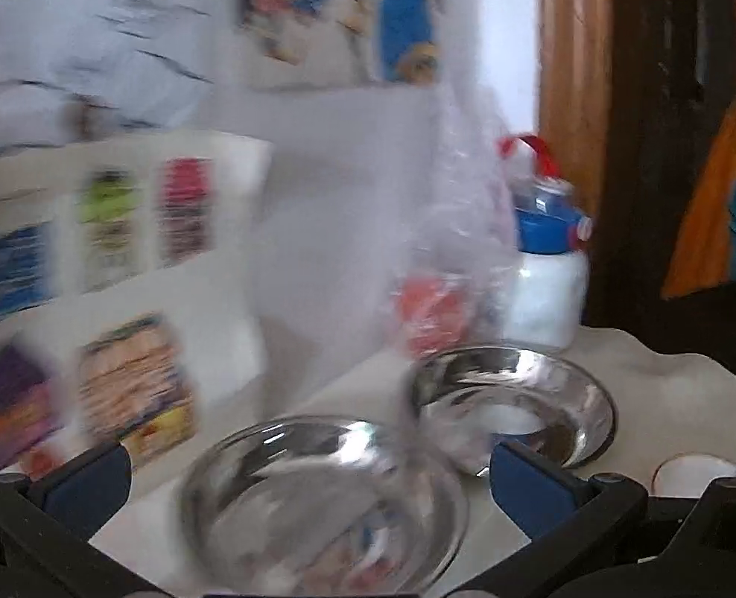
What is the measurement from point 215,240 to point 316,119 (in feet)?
0.379

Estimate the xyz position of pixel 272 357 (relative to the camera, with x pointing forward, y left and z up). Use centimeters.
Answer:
(40.2, 7.0, -4.2)

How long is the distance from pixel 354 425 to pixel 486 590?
11.77 inches

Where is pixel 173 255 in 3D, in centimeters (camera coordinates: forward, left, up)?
(30.9, 11.2, 2.6)

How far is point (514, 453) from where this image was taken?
0.427 ft

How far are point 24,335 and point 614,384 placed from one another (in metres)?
0.448

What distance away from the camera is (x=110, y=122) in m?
0.253

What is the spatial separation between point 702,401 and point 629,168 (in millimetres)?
331

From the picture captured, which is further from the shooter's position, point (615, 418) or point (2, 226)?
point (615, 418)

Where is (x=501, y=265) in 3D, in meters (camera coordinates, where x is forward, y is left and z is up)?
(0.435, -0.107, 0.027)

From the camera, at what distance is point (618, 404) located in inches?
16.87

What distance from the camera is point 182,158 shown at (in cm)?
29.5

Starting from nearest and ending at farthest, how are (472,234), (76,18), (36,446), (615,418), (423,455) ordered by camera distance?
1. (76,18)
2. (36,446)
3. (423,455)
4. (615,418)
5. (472,234)

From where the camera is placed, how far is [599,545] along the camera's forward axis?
0.240 feet

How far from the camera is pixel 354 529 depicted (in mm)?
301

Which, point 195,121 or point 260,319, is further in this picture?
point 260,319

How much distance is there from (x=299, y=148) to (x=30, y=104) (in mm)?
190

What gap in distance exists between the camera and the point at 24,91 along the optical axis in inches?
8.24

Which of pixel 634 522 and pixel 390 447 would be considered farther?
pixel 390 447

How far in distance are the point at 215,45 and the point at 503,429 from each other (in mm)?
328

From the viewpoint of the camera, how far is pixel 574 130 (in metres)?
0.513

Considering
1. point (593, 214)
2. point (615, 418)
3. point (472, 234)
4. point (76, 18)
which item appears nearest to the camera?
point (76, 18)

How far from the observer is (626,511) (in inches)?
3.19
